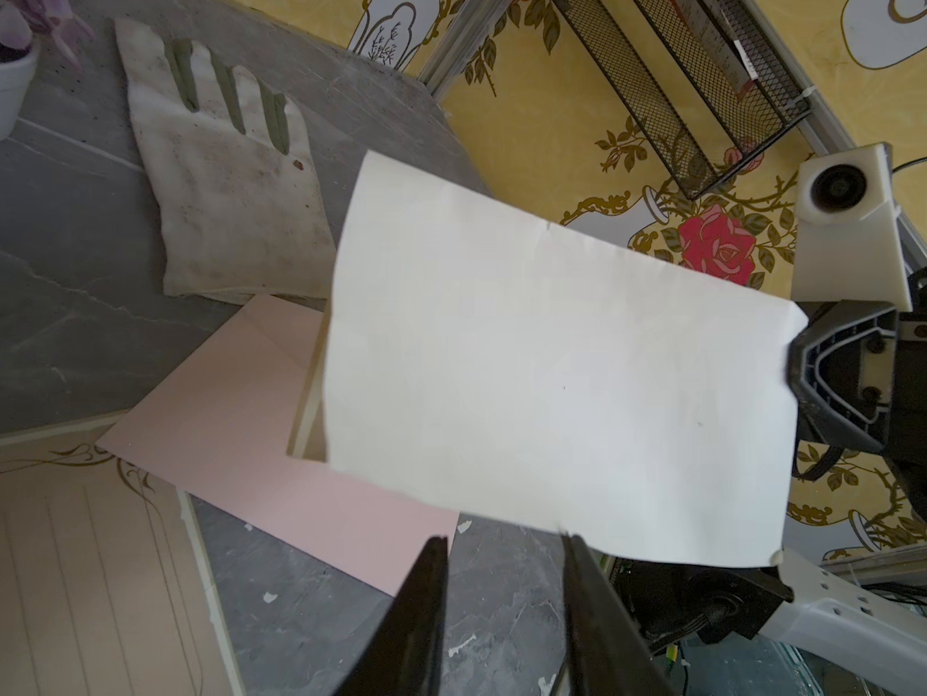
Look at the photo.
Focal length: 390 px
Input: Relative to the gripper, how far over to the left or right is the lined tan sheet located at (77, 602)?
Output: Left by 18.4 cm.
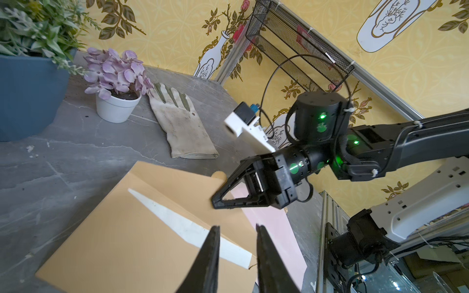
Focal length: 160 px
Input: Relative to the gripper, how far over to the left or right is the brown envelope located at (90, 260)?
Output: Left by 15.1 cm.
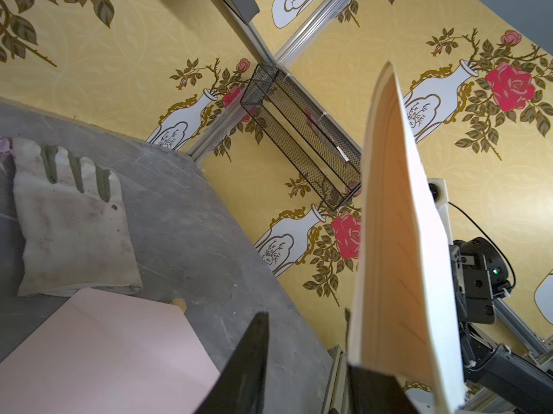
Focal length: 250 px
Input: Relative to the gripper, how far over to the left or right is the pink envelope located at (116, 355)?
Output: Left by 21.1 cm.
